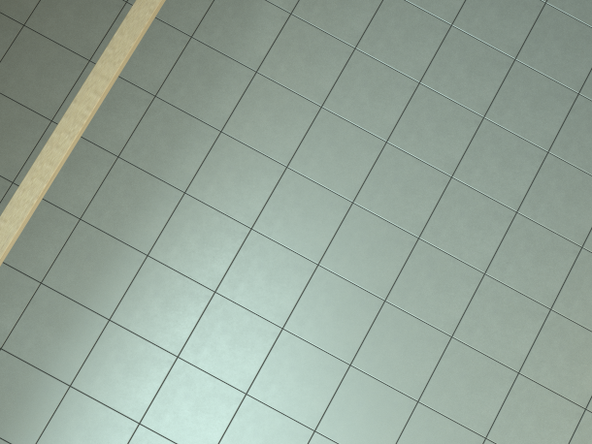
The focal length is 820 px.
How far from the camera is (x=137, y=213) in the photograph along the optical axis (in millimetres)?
3662

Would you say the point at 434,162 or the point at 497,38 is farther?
the point at 497,38

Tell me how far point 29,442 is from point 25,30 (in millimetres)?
1810

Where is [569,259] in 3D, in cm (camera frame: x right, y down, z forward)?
(119, 17, 379)

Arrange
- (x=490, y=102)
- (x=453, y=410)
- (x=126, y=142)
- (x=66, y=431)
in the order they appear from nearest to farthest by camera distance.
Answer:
(x=66, y=431)
(x=453, y=410)
(x=126, y=142)
(x=490, y=102)

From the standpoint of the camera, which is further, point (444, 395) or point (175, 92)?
point (175, 92)

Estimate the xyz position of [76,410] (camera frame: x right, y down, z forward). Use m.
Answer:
(-0.89, 0.73, 3.26)

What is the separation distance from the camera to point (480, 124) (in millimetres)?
4017

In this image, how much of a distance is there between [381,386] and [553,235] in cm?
103

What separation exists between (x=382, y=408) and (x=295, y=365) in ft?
1.33

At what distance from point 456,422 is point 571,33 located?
6.20 feet

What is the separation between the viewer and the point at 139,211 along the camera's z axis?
3.67 meters

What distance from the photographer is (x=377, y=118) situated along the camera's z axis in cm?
397

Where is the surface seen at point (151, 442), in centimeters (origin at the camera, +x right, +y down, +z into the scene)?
(-58, 86, 324)

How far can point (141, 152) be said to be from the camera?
12.4 ft

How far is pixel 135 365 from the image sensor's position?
11.1 feet

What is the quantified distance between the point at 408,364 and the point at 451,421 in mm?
303

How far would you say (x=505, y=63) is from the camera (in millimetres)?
4160

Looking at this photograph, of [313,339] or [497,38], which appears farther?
[497,38]

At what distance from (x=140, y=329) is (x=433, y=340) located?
4.05ft

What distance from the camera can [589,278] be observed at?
3.76 meters

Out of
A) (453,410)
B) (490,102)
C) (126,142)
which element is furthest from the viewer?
(490,102)

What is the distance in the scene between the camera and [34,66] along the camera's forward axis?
3.90 m
